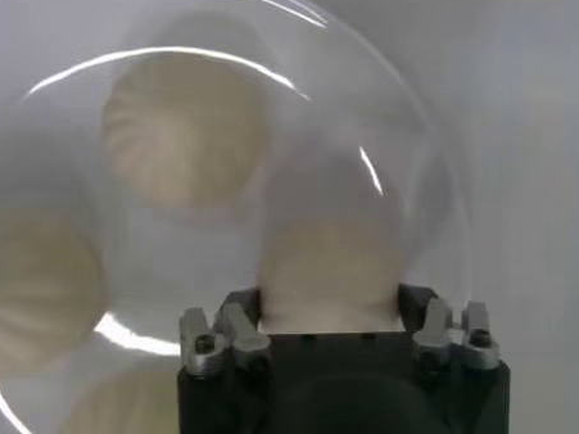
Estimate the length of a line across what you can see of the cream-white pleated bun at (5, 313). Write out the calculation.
Actual size ≈ 8.0 cm
Endpoints: (5, 211), (5, 375)
Size in pixels = 375 - 211 = 164 px
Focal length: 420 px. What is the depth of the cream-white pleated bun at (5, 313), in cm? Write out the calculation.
Distance = focal length × actual size / size in pixels = 420 × 8.0 / 164 = 20.5 cm
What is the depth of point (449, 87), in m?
0.258
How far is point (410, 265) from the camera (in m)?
0.241
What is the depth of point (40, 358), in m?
0.204
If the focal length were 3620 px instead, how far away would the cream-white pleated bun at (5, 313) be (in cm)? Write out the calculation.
Distance = focal length × actual size / size in pixels = 3620 × 8.0 / 164 = 176.6 cm
